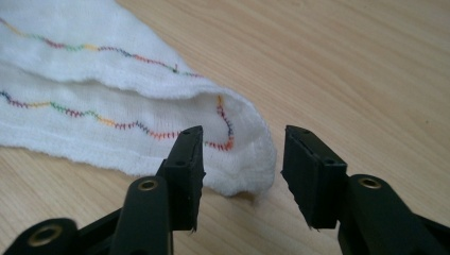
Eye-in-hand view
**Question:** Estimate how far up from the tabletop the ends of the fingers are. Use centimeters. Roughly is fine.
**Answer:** Approximately 4 cm.

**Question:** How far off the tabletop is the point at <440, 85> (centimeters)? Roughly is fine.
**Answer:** Approximately 0 cm.

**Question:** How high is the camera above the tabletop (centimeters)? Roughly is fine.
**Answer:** Approximately 14 cm.

